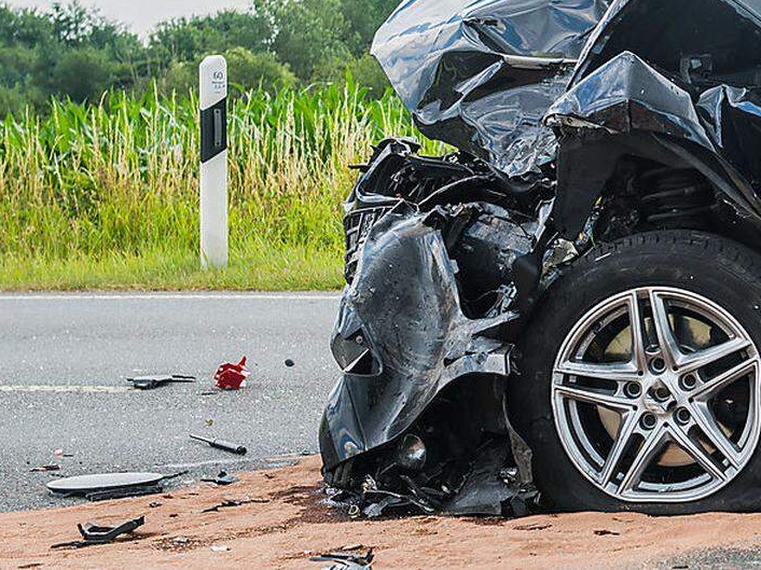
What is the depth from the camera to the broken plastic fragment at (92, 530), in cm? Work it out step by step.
Edges: (50, 546), (145, 517)
Physical size across the line of sight ≈ 30.7 cm
Size in the image = √((145 − 50)² + (546 − 517)²) = 99 px
Focal length ≈ 1440 px
Depth = focal length × physical size / size in the image = 1440 × 30.7 / 99 = 446.5 cm
